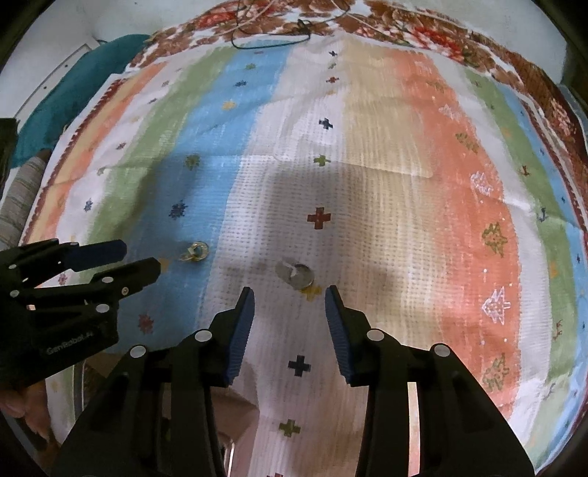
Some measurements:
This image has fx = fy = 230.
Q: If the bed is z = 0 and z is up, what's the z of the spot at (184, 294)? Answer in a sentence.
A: Its height is 0.0 cm.
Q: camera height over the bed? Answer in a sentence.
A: The camera is at 16.6 cm.
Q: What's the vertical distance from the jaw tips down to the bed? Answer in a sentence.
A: The drop is 3.3 cm.
